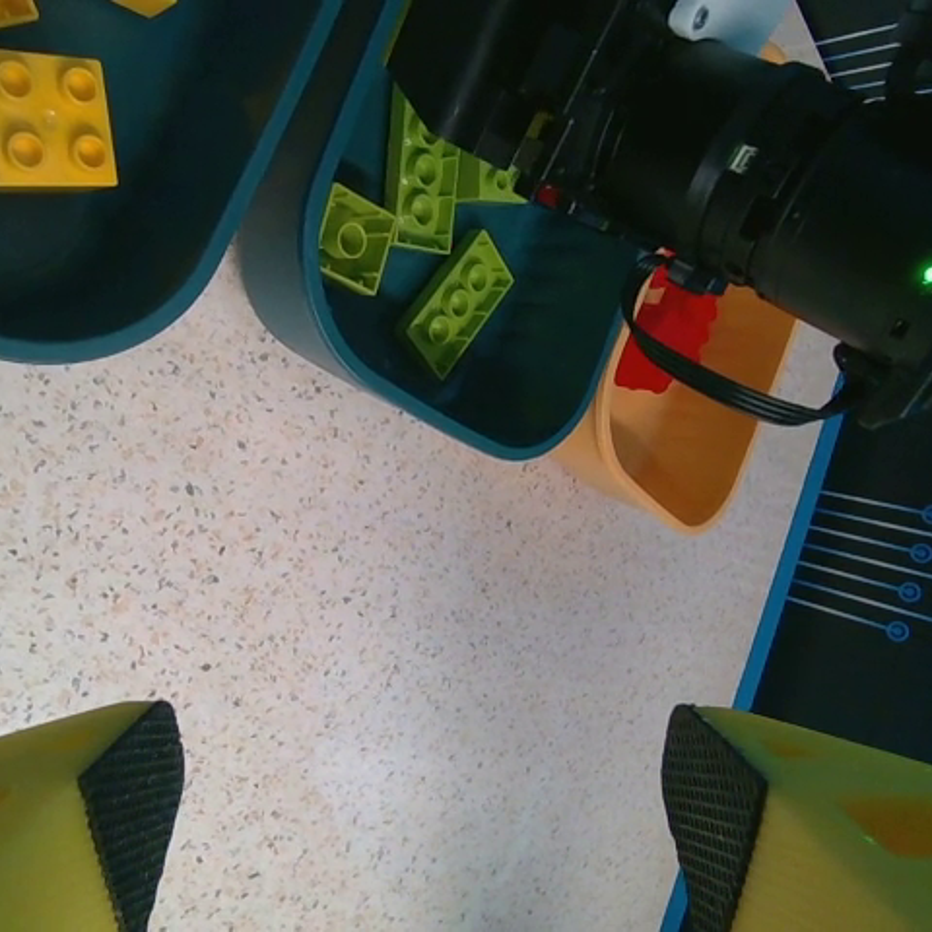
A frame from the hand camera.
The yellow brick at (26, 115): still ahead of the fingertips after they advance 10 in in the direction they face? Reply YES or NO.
NO.
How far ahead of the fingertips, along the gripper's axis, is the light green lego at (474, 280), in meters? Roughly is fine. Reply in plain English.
The forward distance from the fingertips along the gripper's axis to the light green lego at (474, 280) is 0.28 m.
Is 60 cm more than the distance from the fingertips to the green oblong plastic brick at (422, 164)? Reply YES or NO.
YES.
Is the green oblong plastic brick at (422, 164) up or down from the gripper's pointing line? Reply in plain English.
To aim directly at the green oblong plastic brick at (422, 164), the end effector must shift, in its own frame, up.
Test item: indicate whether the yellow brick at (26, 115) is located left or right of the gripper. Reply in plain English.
The lateral correction needed for the yellow brick at (26, 115) is to the left.
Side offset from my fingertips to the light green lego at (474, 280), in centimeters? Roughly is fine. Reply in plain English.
The left/right displacement of the light green lego at (474, 280) relative to the tool tip is 2 cm right.
